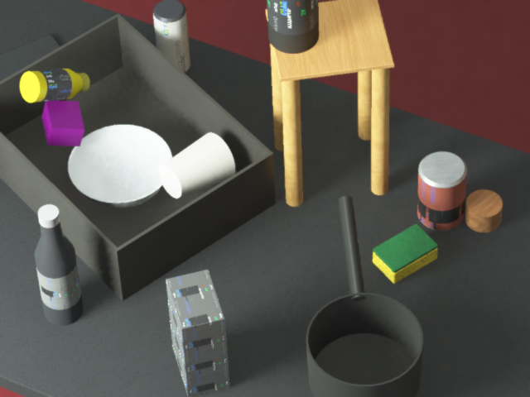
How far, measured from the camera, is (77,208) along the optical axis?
3.540 meters

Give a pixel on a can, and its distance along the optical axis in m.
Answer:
[441, 190], 3.567 m

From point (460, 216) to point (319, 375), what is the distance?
1.353 feet

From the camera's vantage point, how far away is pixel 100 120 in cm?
381.5

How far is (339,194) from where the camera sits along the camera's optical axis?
12.137 ft

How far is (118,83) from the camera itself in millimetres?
3868

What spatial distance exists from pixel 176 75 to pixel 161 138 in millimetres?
105

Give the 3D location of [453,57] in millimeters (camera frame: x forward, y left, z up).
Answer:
(4988, -401, 300)

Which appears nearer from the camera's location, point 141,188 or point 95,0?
point 141,188

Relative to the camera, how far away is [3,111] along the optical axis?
375.9cm

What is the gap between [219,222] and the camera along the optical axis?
3618 millimetres

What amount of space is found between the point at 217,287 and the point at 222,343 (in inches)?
8.74

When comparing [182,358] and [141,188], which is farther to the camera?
[141,188]

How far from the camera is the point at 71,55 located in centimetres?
378.6

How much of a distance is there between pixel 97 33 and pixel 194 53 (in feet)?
0.635

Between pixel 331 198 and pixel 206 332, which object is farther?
pixel 331 198

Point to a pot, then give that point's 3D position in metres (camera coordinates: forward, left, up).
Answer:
(363,336), at (3.512, -0.147, -0.206)

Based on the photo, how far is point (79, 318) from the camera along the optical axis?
11.657 feet

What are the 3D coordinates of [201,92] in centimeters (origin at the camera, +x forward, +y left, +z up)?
(368.8, 10.0, 16.7)
